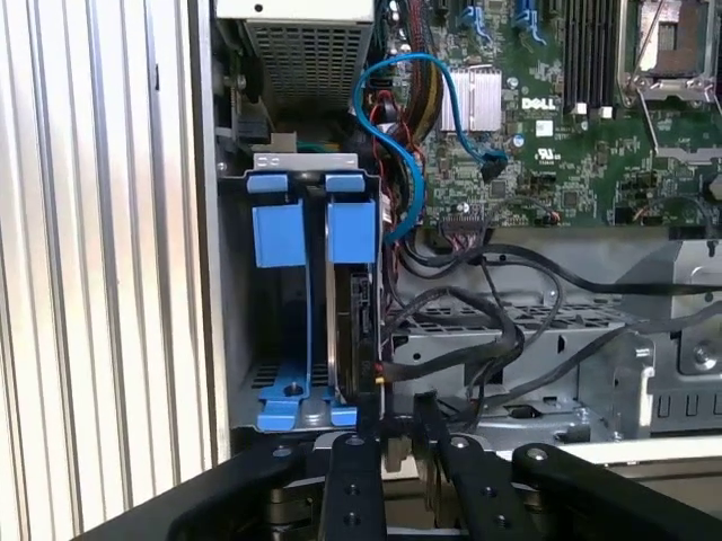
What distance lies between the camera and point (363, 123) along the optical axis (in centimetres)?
23.0

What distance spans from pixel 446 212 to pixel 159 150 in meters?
0.22

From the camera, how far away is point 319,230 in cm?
21.0

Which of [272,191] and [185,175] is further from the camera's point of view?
[185,175]

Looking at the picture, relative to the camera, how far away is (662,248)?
28.6 centimetres

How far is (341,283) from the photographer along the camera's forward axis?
202 mm

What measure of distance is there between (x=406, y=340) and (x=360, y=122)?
4.89 inches

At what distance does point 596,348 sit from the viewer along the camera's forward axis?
0.819 ft

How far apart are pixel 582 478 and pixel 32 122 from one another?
391mm

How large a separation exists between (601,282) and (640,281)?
0.225ft

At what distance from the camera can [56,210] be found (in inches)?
12.71

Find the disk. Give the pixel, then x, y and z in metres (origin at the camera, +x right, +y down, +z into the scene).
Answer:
(361, 333), at (0.001, 0.026, 0.204)

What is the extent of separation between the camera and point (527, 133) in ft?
1.10

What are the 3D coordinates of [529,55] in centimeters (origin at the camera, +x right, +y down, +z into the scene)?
(12.6, -16.4, 32.9)

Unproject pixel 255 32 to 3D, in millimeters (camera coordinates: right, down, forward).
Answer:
(-43, -101, 183)

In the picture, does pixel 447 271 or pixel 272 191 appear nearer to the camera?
pixel 272 191

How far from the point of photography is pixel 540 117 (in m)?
0.34

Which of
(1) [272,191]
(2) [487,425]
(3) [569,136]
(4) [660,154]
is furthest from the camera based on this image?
(3) [569,136]
